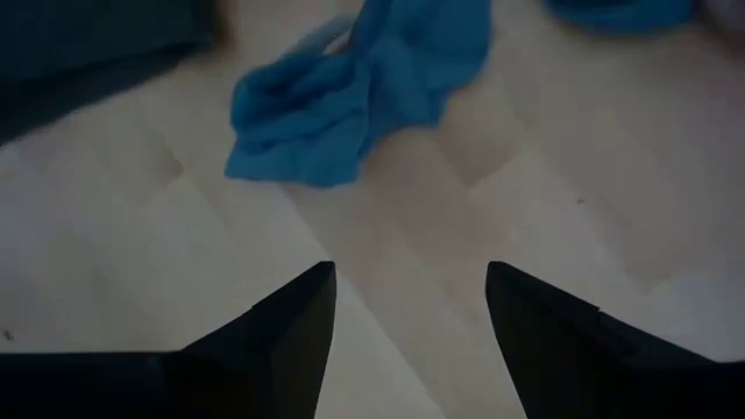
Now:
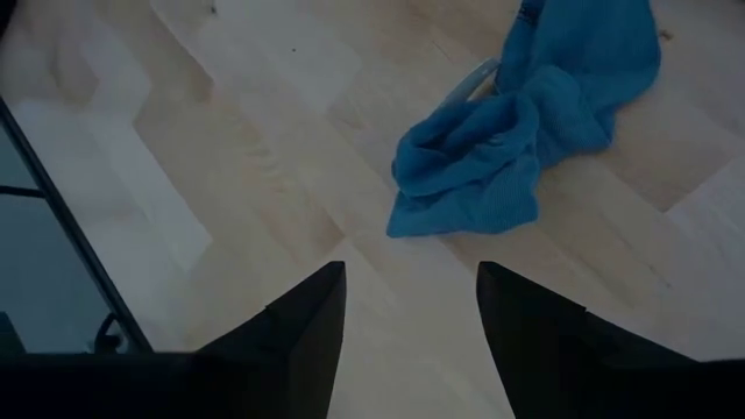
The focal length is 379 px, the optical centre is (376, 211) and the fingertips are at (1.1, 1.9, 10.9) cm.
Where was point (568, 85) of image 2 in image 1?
[405, 57]
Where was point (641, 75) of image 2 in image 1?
[471, 63]
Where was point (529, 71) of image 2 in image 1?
[377, 37]
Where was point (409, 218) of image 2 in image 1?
[245, 160]
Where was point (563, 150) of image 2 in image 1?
[396, 120]
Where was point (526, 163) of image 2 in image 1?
[352, 126]
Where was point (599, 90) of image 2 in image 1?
[435, 71]
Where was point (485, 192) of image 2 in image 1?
[314, 147]
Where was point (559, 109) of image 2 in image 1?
[394, 81]
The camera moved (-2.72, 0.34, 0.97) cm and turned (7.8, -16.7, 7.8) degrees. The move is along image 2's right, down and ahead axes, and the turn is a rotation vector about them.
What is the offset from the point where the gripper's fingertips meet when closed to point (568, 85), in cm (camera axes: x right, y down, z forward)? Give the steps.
In image 1: (405, 57)
Lens distortion: small
Without the rotation = (405, 57) rotated by (-7.8, 16.7, -7.8) degrees = (499, 97)
Parallax in x = 499 - 568 = -69 px
Pixels from centre = 499 - 376 = 123 px
Depth = (focal length * move right - pixels from centre * move ahead) / parallax = (379 * (-2.72) - 123 * 0.97) / (-69) = (-1030.88 - 119.31) / (-69) = -1150.19 / (-69) = 16.7 cm
Right of the camera = (x - centre x) * depth / focal length = (568 - 376) * 16.7 / 379 = 8.5 cm
Down from the camera = (y - centre y) * depth / focal length = (85 - 211) * 16.7 / 379 = -5.6 cm
Offset = (right, down, depth) - fingertips = (8.5, -5.6, 16.7) - (1.1, 1.9, 10.9) = (7.4, -7.5, 5.8) cm
Is that point where the fingertips would close? no
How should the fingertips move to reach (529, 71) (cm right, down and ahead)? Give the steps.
In image 1: (377, 37)
Lens distortion: small
Without the rotation = (377, 37) rotated by (-7.8, 16.7, -7.8) degrees = (467, 85)
Parallax in x = 467 - 529 = -62 px
Pixels from centre = 467 - 376 = 91 px
Depth = (focal length * move right - pixels from centre * move ahead) / parallax = (379 * (-2.72) - 91 * 0.97) / (-62) = (-1030.88 - 88.27) / (-62) = -1119.15 / (-62) = 18.1 cm
Right of the camera = (x - centre x) * depth / focal length = (529 - 376) * 18.1 / 379 = 7.3 cm
Down from the camera = (y - centre y) * depth / focal length = (71 - 211) * 18.1 / 379 = -6.7 cm
Offset = (right, down, depth) - fingertips = (7.3, -6.7, 18.1) - (1.1, 1.9, 10.9) = (6.2, -8.6, 7.2) cm
Is that point where the fingertips would close? no
